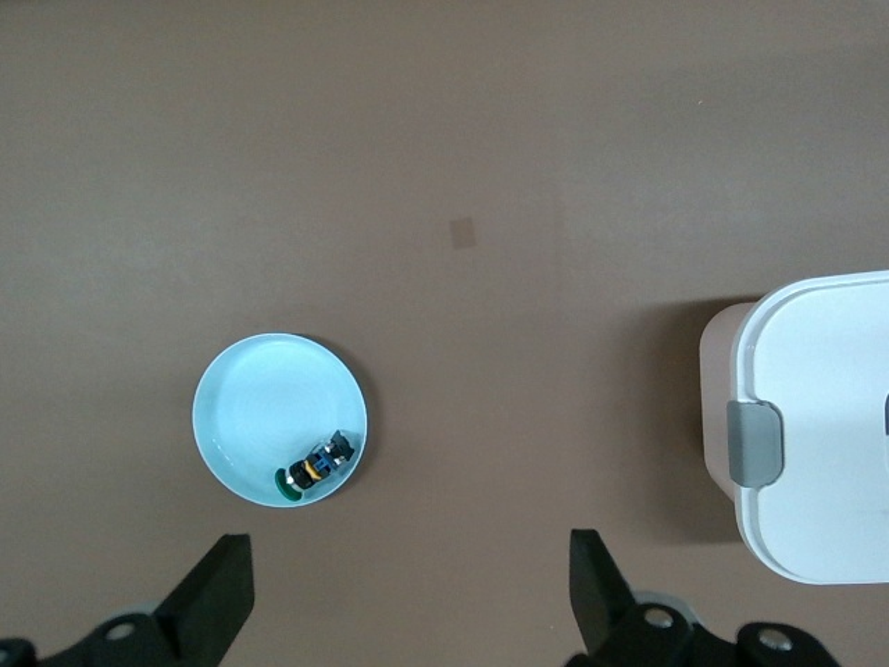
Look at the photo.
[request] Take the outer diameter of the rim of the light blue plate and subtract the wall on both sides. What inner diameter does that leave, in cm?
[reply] 17.6 cm.
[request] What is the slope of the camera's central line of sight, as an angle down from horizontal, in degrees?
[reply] 84 degrees.
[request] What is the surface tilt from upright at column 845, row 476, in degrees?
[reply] 88 degrees.
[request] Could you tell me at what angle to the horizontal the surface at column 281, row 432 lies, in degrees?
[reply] 1 degree.
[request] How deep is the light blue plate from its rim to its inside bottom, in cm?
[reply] 1.6 cm.
